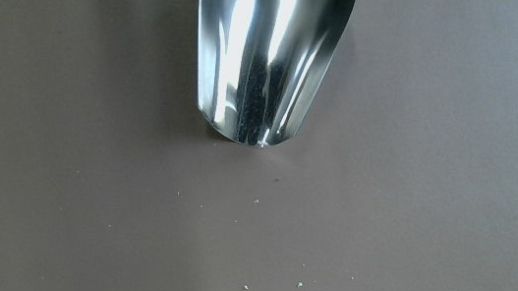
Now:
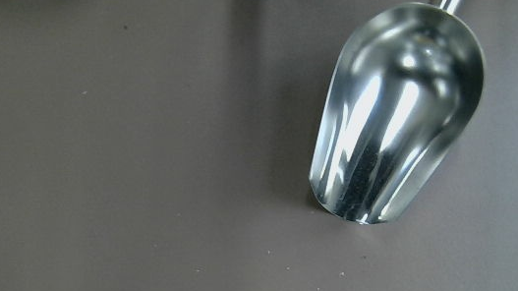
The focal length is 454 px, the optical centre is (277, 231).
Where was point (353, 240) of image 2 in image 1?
[261, 165]
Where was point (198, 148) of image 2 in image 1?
[83, 98]
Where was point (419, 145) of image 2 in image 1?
[305, 52]
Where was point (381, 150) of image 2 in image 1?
[270, 62]
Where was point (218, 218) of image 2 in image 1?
[120, 168]
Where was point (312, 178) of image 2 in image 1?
[202, 108]
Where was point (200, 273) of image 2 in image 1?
[112, 227]
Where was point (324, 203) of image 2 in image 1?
[223, 132]
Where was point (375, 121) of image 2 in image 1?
[256, 33]
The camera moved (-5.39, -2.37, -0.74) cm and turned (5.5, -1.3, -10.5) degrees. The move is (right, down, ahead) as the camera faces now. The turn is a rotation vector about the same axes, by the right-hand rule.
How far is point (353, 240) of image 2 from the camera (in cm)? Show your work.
In image 1: (261, 165)
Lens distortion: small
Corrected for the turn = (261, 165) rotated by (-5.5, 1.3, 10.5) degrees = (280, 208)
Parallax in x = 280 - 353 = -73 px
Pixels from centre = 280 - 277 = 3 px
Depth = (focal length * move right - pixels from centre * move ahead) / parallax = (454 * (-5.39) - 3 * (-0.74)) / (-73) = (-2447.06 - (-2.22)) / (-73) = -2444.84 / (-73) = 33.5 cm
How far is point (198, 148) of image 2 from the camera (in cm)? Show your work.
In image 1: (83, 98)
Lens distortion: small
Corrected for the turn = (83, 98) rotated by (-5.5, 1.3, 10.5) degrees = (122, 114)
Parallax in x = 122 - 198 = -76 px
Pixels from centre = 122 - 277 = -155 px
Depth = (focal length * move right - pixels from centre * move ahead) / parallax = (454 * (-5.39) - (-155) * (-0.74)) / (-76) = (-2447.06 - 114.7) / (-76) = -2561.76 / (-76) = 33.7 cm
